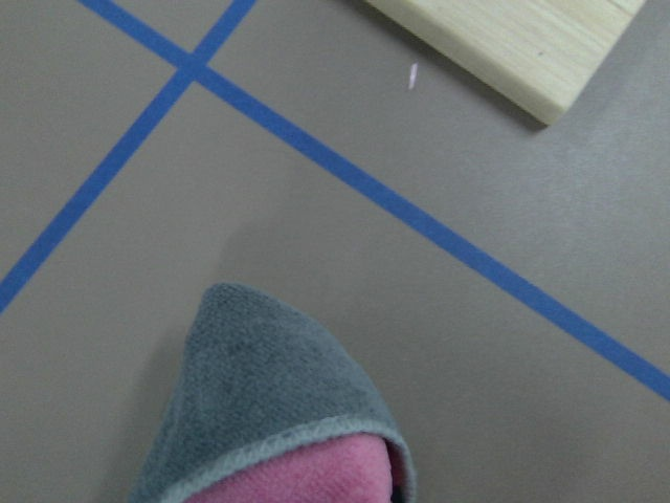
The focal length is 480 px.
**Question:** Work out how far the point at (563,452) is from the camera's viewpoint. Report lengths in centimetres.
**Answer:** approximately 21.9 cm

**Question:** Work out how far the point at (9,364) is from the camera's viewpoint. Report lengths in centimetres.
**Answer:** approximately 21.9 cm

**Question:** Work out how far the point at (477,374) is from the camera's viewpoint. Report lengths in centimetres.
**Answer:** approximately 22.3 cm

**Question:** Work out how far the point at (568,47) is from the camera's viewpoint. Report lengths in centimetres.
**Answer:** approximately 23.4 cm

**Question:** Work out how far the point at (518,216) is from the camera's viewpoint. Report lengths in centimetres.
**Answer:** approximately 23.6 cm

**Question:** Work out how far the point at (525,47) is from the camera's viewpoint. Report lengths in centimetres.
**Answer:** approximately 23.4 cm

